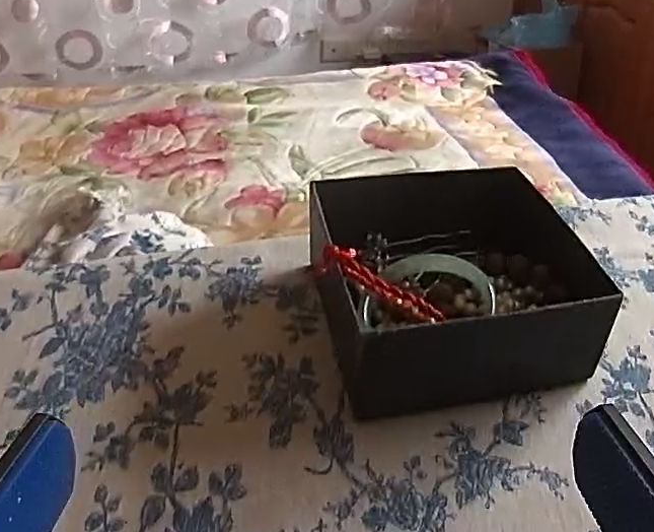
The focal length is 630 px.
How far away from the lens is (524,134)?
120.3 centimetres

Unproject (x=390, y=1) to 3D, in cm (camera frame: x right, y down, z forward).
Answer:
(22.5, -92.2, 204.0)

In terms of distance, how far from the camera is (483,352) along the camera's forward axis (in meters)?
0.265

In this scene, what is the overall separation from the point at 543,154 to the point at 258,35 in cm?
125.6

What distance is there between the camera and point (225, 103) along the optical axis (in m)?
1.284

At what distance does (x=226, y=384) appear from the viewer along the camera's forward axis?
299 millimetres

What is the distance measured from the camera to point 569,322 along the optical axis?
0.871 ft

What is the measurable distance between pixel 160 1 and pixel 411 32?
88.4 cm

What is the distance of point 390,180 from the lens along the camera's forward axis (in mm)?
351

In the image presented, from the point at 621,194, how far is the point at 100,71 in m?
1.687

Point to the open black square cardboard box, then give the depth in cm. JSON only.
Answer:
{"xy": [468, 350], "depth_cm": 26.2}

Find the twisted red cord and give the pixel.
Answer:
(396,294)

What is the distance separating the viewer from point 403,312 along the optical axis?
11.86 inches

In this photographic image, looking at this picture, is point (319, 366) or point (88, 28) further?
point (88, 28)

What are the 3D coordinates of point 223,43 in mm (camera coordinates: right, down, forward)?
(-354, -758, 2020)

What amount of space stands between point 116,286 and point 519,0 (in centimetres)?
219.4

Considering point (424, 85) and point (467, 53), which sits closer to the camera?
point (424, 85)

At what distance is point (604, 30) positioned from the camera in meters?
1.703

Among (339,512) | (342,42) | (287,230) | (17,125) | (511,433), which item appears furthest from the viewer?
(342,42)
